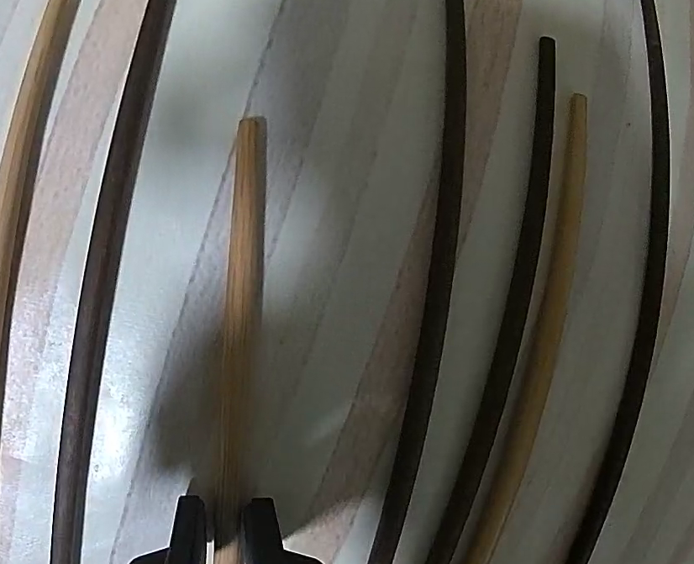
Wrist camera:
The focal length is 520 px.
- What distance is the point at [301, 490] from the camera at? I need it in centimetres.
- 12 cm.
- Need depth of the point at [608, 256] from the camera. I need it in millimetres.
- 138 mm.
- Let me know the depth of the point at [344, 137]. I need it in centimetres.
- 12 cm.
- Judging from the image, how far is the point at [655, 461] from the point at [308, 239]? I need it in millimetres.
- 144 mm.
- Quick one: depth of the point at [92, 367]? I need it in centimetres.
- 11 cm.
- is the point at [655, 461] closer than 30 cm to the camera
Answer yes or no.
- Yes.
